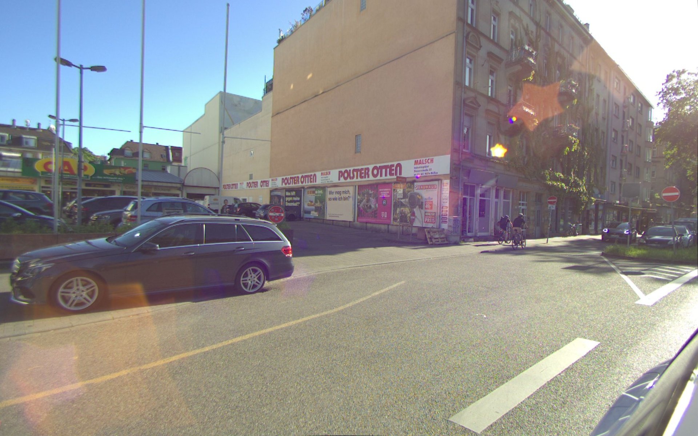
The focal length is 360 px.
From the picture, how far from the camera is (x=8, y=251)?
26.9 feet

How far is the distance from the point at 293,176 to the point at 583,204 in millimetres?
26763

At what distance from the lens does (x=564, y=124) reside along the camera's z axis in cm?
2803

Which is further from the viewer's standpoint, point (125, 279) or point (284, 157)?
point (284, 157)

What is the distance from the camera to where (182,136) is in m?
79.2

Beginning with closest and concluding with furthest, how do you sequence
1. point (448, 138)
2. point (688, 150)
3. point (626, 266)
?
point (626, 266) < point (448, 138) < point (688, 150)

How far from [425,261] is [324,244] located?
467 centimetres

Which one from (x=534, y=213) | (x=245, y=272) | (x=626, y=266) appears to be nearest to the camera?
(x=245, y=272)

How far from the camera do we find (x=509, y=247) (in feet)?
59.8

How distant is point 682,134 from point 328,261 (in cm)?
4482

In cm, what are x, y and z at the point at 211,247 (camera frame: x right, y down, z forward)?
(-251, 61, 682)

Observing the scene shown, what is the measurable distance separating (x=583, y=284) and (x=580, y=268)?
327 cm

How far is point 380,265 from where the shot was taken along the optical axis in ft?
37.0

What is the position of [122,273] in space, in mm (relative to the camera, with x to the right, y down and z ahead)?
(-3657, 949, 5946)

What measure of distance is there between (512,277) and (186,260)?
7818 mm

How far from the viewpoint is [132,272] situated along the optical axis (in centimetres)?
596

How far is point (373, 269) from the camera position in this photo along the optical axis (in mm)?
10515

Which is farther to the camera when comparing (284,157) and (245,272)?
(284,157)

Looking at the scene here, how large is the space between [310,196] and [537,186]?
18.0 metres

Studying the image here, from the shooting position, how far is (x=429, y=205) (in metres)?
20.5

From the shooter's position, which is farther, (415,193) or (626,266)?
(415,193)

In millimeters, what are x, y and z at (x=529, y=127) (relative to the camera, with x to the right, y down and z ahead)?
(12890, -5801, 25089)

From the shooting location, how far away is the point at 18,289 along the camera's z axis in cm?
545
